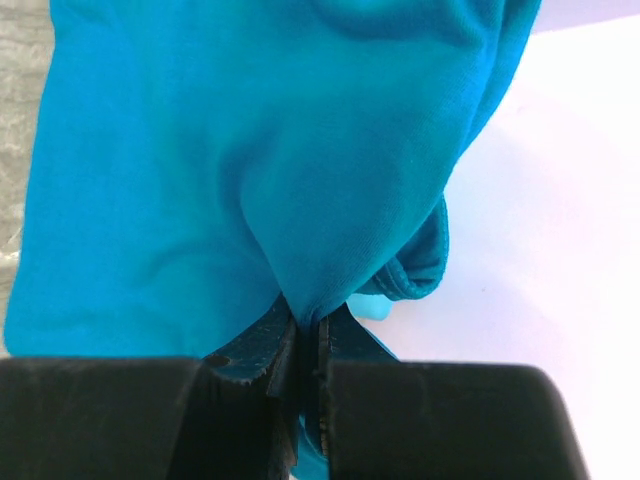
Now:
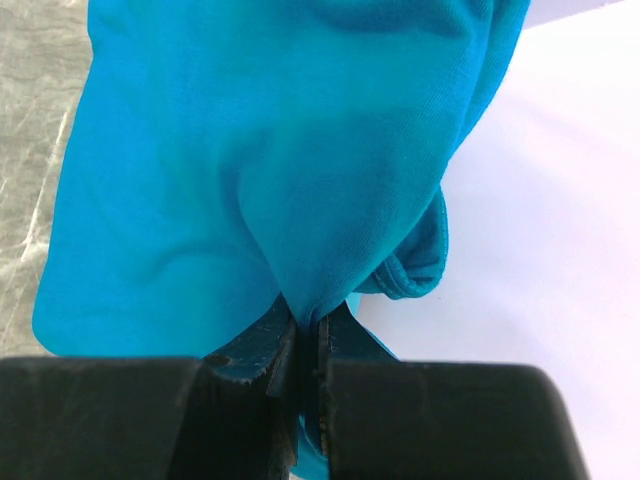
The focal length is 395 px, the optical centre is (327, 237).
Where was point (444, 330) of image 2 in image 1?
[484, 321]
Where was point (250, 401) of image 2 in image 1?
on the gripper
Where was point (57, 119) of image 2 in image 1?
hidden
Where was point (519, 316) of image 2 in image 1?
[567, 313]
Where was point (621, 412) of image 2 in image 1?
out of view
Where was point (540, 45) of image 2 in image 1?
[617, 40]
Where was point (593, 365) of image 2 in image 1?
out of view
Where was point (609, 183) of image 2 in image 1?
out of view
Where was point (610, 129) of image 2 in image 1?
out of view
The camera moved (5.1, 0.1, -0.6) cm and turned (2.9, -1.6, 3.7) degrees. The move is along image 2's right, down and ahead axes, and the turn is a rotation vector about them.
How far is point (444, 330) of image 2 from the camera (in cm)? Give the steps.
Same point in image 1: (484, 321)
Lens distortion: small
Without the rotation = (484, 321) rotated by (-2.9, 1.6, -3.7) degrees = (505, 332)
Disparity in x = 505 - 444 = 61 px
Pixels from centre = 505 - 327 = 178 px
Depth = (focal length × move right - pixels from centre × move ahead) / disparity = (395 × 5.1 - 178 × (-0.6)) / 61 = (2014.5 - (-106.8)) / 61 = 2121.3 / 61 = 34.8 cm
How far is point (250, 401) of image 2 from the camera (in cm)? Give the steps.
Same point in image 1: it moves with the camera, so can't triangulate
Depth by eye ≈ 4.7 cm
